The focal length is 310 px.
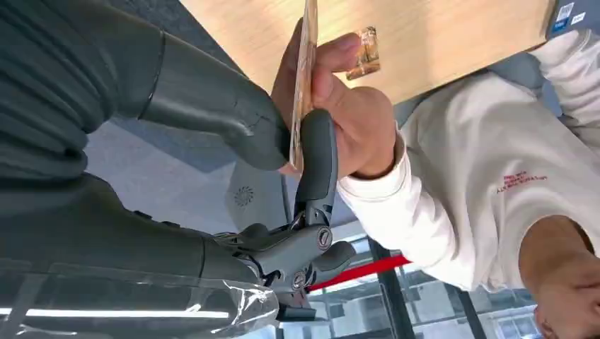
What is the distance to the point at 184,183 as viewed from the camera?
85.46 inches

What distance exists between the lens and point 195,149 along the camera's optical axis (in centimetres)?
186.3

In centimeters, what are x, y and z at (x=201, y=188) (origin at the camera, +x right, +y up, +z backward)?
(-74.0, -12.8, -228.1)

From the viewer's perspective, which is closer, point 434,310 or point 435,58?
point 435,58

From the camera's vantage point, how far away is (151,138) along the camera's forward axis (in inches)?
66.71

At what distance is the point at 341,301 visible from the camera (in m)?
2.948

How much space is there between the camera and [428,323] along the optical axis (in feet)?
8.603

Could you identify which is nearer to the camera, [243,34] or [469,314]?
[243,34]

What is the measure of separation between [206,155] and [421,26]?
5.532 ft

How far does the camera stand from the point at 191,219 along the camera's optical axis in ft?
8.917

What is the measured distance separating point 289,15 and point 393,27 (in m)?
0.155

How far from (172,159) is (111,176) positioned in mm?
405

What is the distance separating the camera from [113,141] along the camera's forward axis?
165.3 centimetres

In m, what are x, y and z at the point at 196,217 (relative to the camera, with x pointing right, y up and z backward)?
(-0.920, -0.402, -2.700)

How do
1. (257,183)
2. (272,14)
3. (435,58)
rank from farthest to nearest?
(257,183)
(435,58)
(272,14)

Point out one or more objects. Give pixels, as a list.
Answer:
- thin card [306,78]

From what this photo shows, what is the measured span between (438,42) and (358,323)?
112.16 inches

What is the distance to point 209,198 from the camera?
2.450m
